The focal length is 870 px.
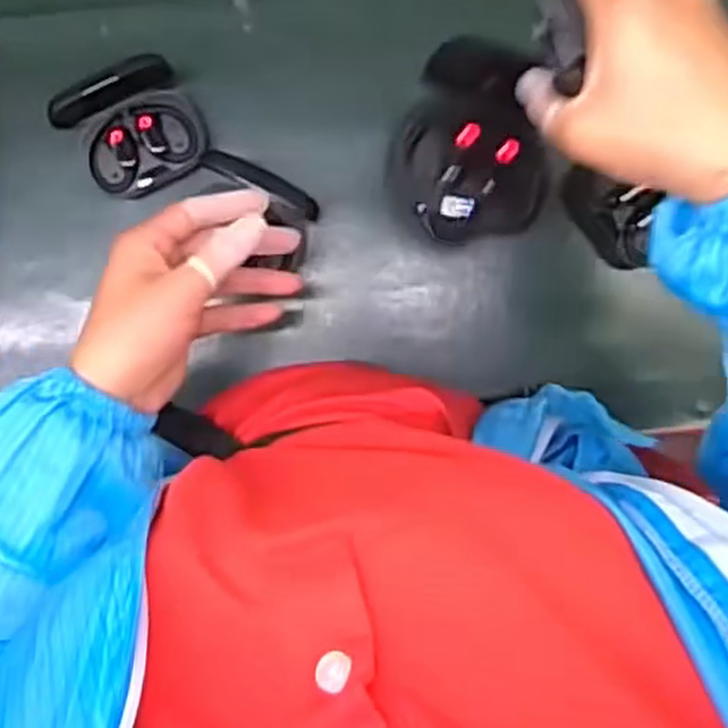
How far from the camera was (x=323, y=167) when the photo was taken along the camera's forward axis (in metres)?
0.670

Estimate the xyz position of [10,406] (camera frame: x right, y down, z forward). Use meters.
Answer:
(-0.165, 0.020, 0.403)

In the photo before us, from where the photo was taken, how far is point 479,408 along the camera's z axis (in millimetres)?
532

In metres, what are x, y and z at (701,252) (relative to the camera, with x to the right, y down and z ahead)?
(0.137, -0.045, 0.356)

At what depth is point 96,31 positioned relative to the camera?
63.2 cm

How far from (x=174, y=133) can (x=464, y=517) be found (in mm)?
421

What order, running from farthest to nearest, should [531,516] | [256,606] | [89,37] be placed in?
[89,37]
[531,516]
[256,606]

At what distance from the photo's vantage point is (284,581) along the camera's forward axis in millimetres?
270

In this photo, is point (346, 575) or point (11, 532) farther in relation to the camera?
point (11, 532)

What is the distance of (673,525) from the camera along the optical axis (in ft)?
0.965

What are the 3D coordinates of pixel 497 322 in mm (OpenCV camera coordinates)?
(99, -31, 652)

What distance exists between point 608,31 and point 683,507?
193 mm

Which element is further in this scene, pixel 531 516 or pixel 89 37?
pixel 89 37

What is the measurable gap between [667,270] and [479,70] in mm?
152

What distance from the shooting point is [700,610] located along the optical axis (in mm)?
255

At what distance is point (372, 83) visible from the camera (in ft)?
2.115

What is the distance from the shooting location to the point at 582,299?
2.497 feet

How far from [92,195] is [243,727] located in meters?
0.499

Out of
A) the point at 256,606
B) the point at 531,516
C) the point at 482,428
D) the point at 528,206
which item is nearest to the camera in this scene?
the point at 256,606

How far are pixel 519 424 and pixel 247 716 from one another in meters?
0.310

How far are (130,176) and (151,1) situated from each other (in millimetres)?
131

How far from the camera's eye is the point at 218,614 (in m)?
0.261

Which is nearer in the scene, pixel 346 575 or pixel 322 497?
pixel 346 575
